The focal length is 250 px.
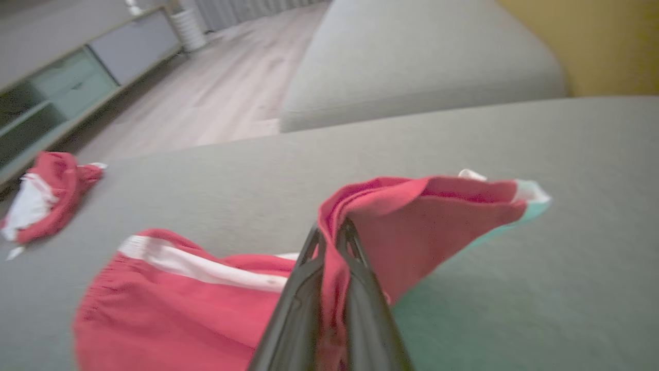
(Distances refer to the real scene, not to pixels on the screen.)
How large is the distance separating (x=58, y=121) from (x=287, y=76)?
60.48 inches

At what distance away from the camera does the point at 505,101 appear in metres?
0.424

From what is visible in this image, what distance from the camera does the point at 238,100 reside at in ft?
4.951

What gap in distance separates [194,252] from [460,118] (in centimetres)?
32.1

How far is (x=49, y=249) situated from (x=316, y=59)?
0.610 meters

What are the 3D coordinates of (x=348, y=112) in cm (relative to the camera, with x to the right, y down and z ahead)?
(3.5, -18.0, 48.6)

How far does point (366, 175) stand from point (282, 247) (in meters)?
0.112

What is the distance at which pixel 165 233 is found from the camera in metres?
0.209

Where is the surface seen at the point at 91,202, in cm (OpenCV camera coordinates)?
(-37.4, -0.6, 38.6)

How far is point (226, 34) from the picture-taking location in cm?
298.8

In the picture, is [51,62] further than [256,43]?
No

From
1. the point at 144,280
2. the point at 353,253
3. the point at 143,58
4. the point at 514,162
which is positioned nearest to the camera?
the point at 353,253

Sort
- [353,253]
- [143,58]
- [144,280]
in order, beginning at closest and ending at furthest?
[353,253] → [144,280] → [143,58]

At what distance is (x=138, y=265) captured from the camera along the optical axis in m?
0.185

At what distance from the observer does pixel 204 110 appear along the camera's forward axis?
154.6cm

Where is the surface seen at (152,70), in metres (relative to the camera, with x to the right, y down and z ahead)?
(-1.825, -1.395, 2.546)

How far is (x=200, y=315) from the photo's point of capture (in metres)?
0.160

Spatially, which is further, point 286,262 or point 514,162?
point 514,162

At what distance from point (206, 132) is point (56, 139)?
3.509 ft

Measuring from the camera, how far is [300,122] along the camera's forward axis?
517mm

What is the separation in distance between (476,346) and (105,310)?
0.235 metres

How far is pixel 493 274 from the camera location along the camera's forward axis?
0.571 ft

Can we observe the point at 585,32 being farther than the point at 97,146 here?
No
